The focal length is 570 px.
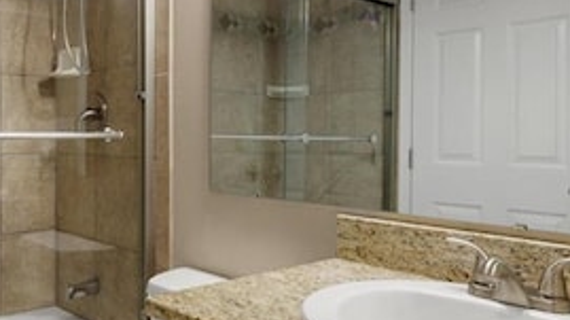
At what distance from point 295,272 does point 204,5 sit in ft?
3.28

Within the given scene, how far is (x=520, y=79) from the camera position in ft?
4.00

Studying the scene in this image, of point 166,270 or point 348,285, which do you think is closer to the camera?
point 348,285

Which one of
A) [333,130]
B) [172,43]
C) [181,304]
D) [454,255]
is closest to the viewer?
[181,304]

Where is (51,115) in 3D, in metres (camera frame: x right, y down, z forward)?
(-0.93, -0.18, 2.15)

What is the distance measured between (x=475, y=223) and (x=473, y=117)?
0.22 metres

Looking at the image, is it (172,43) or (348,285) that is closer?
(348,285)

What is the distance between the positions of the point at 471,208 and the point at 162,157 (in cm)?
113

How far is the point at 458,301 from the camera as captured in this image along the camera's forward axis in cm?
112

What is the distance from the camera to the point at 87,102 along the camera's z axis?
217 centimetres

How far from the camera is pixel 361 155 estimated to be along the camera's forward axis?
58.0 inches

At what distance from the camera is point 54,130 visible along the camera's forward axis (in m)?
2.16

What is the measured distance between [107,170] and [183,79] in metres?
0.52

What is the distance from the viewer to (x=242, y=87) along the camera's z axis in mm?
1785

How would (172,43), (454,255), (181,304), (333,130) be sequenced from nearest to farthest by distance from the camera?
(181,304), (454,255), (333,130), (172,43)

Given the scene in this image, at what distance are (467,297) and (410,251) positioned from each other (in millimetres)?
218

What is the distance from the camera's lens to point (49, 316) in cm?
217

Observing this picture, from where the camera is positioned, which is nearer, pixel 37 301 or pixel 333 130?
pixel 333 130

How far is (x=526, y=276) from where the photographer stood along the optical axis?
1.18m

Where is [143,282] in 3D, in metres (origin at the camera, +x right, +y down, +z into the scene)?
(-0.54, 0.46, 2.11)

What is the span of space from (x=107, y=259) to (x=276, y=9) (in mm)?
1197

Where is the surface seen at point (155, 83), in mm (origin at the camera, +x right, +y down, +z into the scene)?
(-482, -281, 2053)

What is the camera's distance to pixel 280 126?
1.70 m
